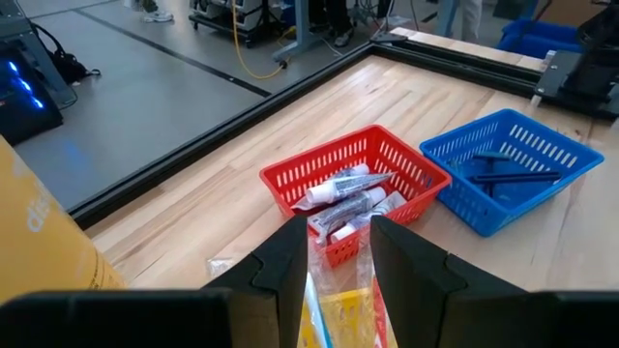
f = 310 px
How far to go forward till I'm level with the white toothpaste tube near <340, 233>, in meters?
About 0.152m.
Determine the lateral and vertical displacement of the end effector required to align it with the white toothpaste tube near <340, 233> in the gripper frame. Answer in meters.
It's 0.015m right and 0.089m down in the gripper's frame.
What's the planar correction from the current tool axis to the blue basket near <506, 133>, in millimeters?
Aligning the claw with the blue basket near <506, 133> in the tool frame takes 227mm right and 25mm down.
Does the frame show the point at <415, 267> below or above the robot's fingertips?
The point at <415, 267> appears below the robot's fingertips in the frame.
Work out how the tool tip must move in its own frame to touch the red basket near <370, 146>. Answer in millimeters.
The hand-frame displacement from the fingertips to the red basket near <370, 146> is 56mm right, 35mm down and 254mm forward.
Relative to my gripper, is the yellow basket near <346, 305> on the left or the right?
That's right.
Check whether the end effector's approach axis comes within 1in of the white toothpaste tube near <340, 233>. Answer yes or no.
No
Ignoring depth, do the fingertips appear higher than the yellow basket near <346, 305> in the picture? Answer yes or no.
Yes.
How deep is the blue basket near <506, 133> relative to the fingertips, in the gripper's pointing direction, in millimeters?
281mm forward.
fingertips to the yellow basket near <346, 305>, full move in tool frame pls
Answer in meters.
Using the gripper's own axes, the move from the fingertips to the yellow basket near <346, 305> is 0.012m right, 0.093m down and 0.066m forward.
